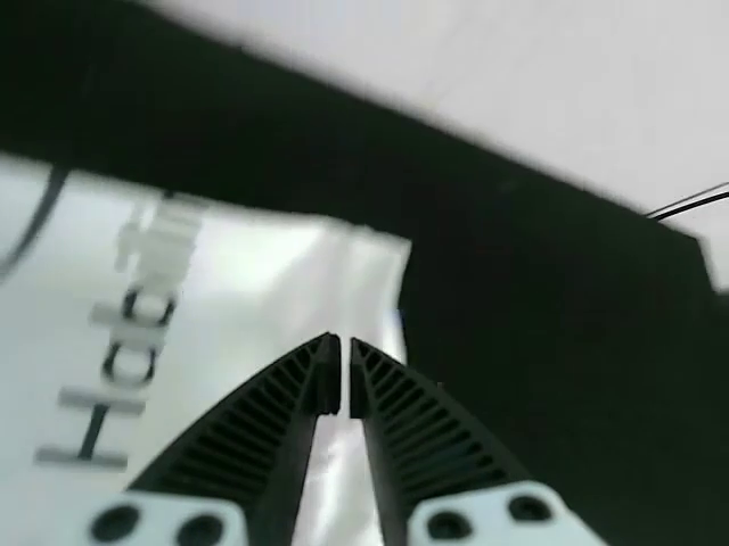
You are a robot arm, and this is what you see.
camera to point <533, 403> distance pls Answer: 25.7 centimeters
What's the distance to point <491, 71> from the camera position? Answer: 32.9 centimeters
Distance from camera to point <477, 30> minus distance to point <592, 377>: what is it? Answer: 4.9 centimeters
